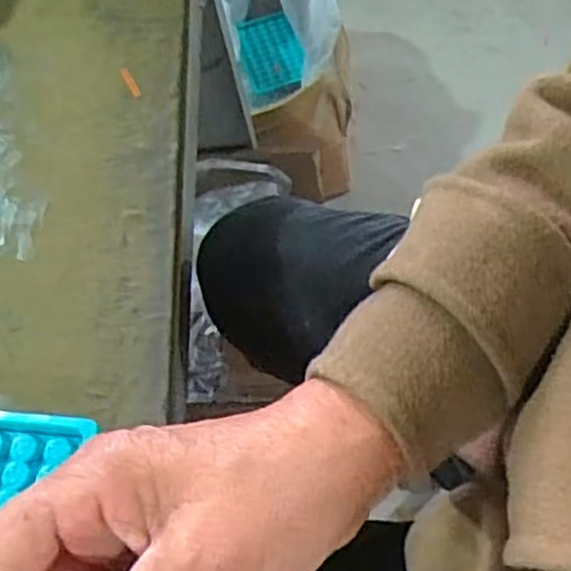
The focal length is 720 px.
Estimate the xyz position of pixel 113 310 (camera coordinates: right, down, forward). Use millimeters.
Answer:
(-85, 12, 369)

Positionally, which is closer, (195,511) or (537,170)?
(195,511)

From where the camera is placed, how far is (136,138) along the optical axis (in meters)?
0.404

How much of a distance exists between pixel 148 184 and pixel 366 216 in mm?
150

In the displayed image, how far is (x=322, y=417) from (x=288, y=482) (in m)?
0.024

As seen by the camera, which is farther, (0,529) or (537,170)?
(537,170)

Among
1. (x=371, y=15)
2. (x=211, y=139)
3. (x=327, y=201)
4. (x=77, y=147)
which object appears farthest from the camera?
(x=371, y=15)

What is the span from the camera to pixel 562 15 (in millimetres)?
1262

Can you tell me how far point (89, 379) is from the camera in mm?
358

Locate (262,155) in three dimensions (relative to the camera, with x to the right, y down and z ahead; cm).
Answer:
(-2.8, -15.5, 84.7)

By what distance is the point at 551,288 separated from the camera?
0.254 m

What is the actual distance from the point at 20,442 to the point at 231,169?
0.557 meters

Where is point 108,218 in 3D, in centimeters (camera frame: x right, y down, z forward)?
(-9.3, -3.6, 38.6)

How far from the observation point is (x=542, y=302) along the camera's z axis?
25.3 centimetres

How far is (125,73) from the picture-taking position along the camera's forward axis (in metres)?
0.421

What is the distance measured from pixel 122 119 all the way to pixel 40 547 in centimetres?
25.7

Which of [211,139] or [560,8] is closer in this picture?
[211,139]

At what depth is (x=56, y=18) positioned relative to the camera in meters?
0.438

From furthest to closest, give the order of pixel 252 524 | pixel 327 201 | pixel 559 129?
1. pixel 327 201
2. pixel 559 129
3. pixel 252 524

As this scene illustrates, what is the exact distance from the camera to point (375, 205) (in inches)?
46.16

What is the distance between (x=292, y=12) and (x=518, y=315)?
0.810m

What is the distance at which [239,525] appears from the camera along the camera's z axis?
208 millimetres

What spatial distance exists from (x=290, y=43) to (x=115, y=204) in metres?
0.677
